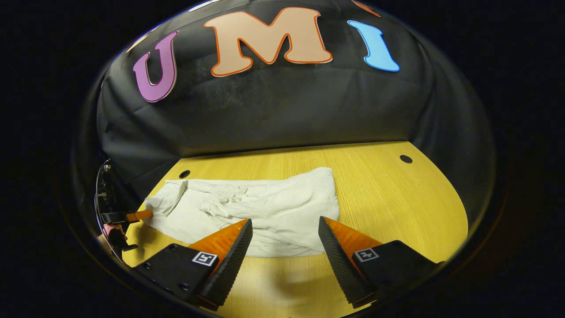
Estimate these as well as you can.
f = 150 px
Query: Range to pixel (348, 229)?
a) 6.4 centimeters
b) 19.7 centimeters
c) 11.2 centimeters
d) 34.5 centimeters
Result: c)
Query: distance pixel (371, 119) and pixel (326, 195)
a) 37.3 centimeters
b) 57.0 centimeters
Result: a)
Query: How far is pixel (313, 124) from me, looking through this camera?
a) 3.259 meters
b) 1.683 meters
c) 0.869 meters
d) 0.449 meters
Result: d)
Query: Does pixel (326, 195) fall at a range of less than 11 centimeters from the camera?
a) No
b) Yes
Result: a)
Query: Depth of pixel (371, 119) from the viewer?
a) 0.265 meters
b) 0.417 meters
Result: b)
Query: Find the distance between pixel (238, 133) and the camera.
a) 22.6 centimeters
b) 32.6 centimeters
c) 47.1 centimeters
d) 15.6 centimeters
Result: c)
